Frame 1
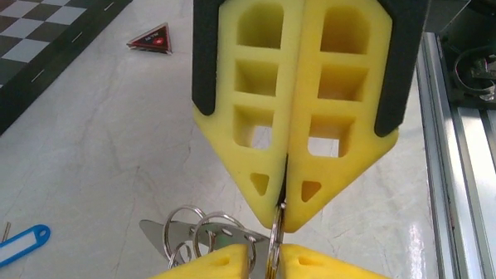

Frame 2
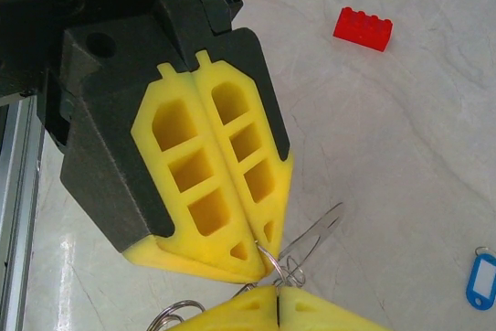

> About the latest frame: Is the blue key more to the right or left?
right
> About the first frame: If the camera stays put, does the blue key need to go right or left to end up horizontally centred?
right
